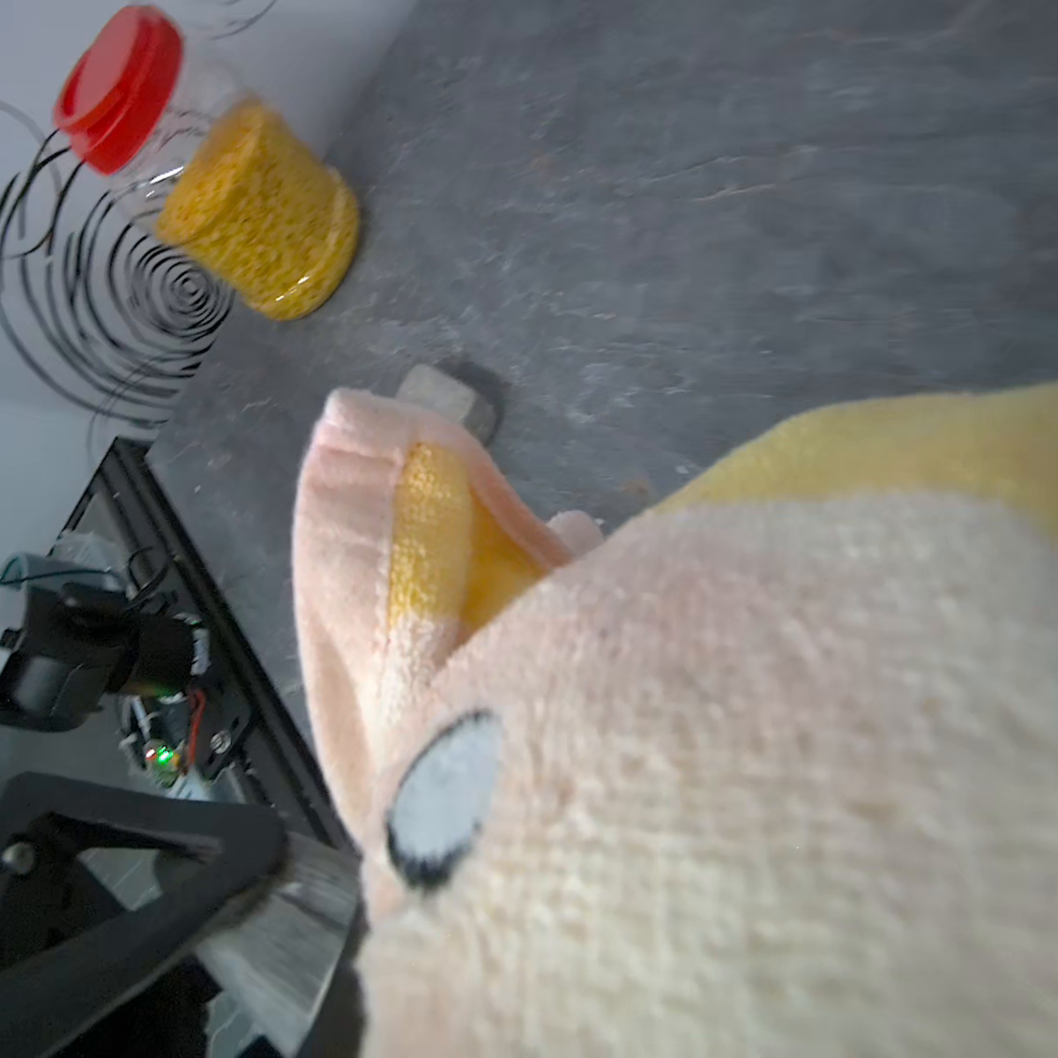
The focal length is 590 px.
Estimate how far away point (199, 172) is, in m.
0.442
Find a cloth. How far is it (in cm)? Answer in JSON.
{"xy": [831, 765], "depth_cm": 4.6}
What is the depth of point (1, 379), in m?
0.599
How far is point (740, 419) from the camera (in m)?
0.318
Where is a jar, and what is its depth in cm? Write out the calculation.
Location: (209, 167)
Opposite edges: (149, 230), (270, 106)
Span in pixels = √((270 - 149)² + (230 - 106)²) = 173 px
True span ≈ 13.1 cm
Distance from the camera = focal length × true span / span in pixels = 590 × 13.1 / 173 = 44.7 cm
